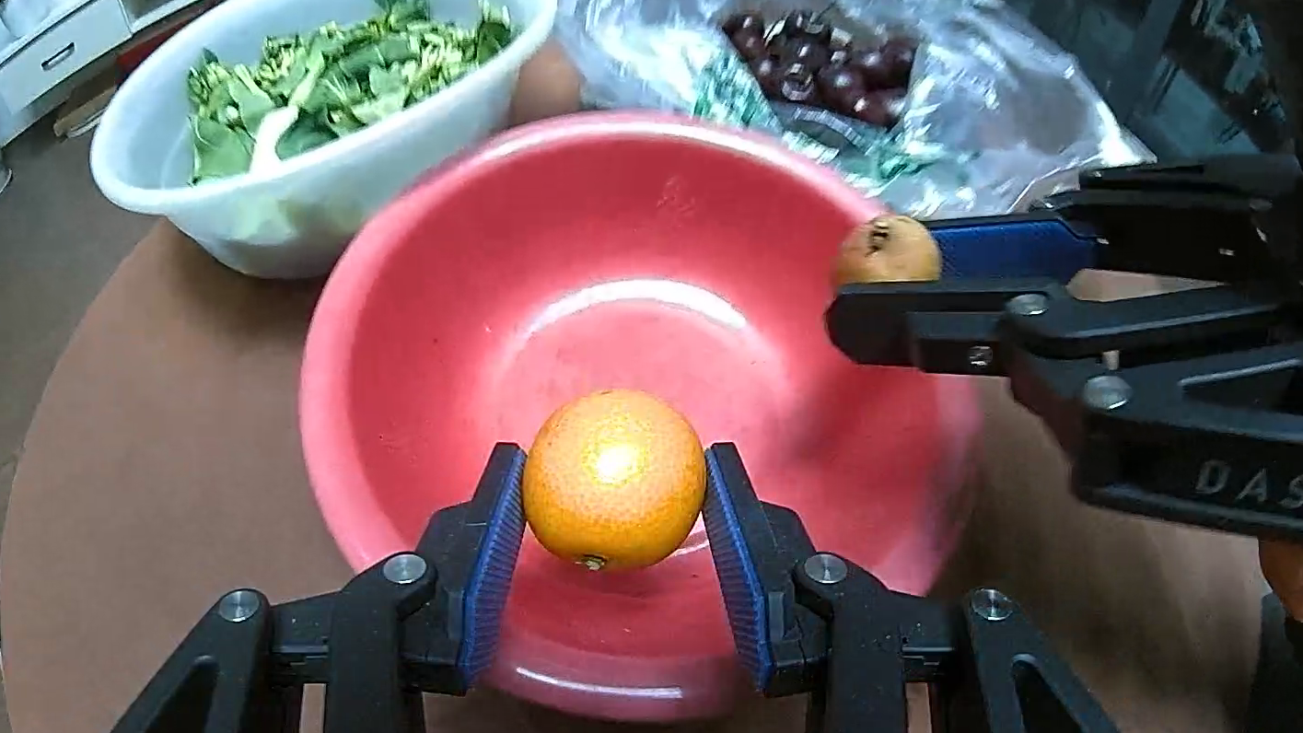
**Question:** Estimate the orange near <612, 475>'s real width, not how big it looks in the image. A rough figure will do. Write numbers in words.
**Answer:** Four centimetres.

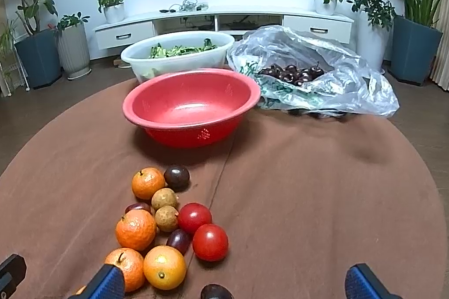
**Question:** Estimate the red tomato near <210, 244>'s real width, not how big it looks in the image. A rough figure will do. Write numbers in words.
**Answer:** Three centimetres.

